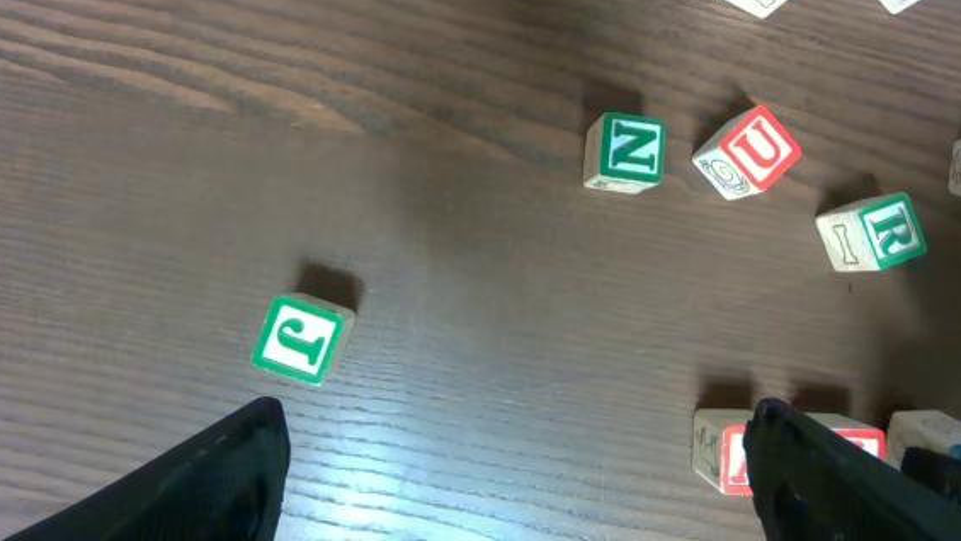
* **grip width for the block @ 307,327 (inches):** 1.3
* **grip width for the cube @ 628,138 (inches):** 1.4
* **the cube @ 628,138 z-depth (inches):** 9.6
